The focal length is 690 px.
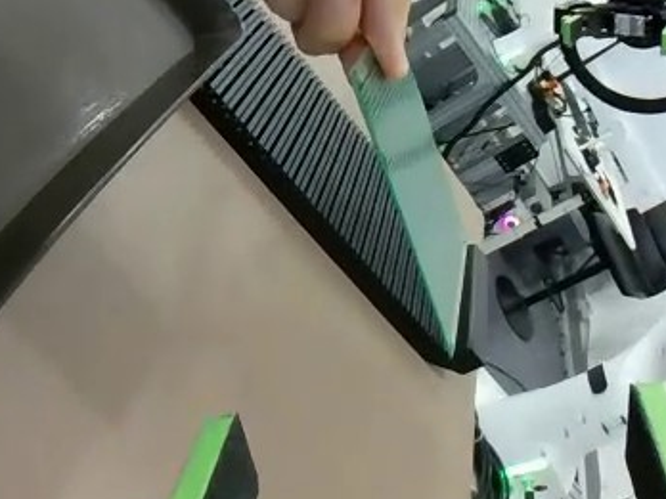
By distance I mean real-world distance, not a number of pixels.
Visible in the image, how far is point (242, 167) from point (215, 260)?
10.8 cm

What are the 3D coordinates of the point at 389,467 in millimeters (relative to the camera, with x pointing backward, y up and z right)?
(-559, -182, 46)

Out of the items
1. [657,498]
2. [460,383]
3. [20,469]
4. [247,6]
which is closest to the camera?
[657,498]

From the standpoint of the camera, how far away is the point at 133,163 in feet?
1.548

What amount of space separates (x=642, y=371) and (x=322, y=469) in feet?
1.860

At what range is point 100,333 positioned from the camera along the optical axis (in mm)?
390

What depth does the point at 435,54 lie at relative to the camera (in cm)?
242.9

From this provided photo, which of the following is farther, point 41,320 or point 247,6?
point 247,6

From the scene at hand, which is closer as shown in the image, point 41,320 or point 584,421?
point 41,320

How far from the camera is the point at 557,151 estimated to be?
8.380 ft

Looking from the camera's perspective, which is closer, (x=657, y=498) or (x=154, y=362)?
(x=657, y=498)

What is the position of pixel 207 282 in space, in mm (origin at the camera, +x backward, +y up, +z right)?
(-484, -23, -88)

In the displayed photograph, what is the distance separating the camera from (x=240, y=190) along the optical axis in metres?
0.562

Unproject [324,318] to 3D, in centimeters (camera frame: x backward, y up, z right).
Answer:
(-58.1, -5.8, -0.7)

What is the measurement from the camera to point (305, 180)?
1.989ft

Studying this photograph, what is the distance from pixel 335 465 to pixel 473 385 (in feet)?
0.940

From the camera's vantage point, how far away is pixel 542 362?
3.614m

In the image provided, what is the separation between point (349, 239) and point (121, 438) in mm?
309

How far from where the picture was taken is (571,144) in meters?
2.486

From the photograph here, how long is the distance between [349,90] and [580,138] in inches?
77.61

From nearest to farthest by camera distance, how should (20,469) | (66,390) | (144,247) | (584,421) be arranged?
(20,469), (66,390), (144,247), (584,421)

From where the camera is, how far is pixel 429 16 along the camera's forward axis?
8.399 ft

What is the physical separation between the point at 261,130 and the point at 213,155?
0.054 meters
